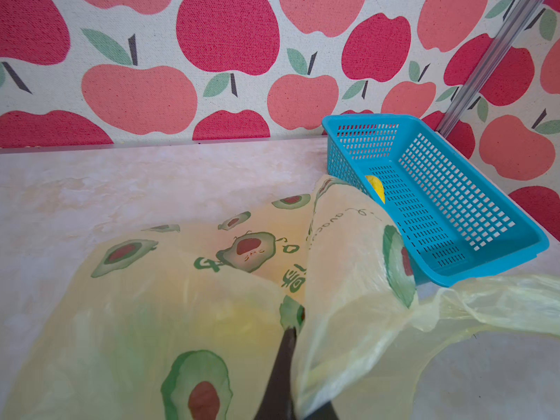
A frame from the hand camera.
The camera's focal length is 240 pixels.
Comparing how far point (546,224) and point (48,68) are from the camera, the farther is point (546,224).
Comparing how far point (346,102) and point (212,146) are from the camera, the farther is point (346,102).
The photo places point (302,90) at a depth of 0.55 m.
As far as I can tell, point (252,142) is 0.55 m from the camera.
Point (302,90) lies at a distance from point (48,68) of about 0.45 m.
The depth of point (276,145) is 0.55 m.
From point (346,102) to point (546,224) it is 0.59 m.
